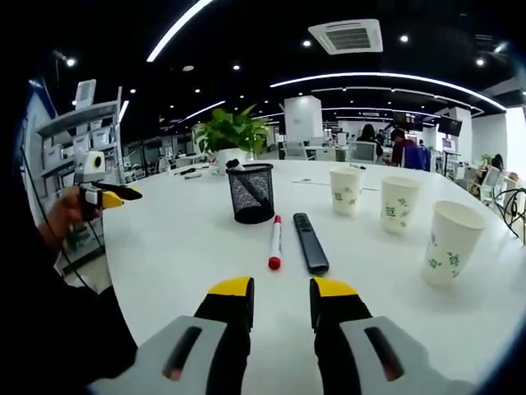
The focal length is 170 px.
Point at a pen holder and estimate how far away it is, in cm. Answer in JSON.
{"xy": [251, 184], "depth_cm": 28.9}
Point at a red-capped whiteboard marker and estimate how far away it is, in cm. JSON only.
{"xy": [274, 261], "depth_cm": 19.0}
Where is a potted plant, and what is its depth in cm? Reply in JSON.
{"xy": [228, 135], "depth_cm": 70.3}
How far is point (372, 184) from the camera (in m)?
0.516
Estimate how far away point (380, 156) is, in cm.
247.6
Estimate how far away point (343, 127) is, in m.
5.396
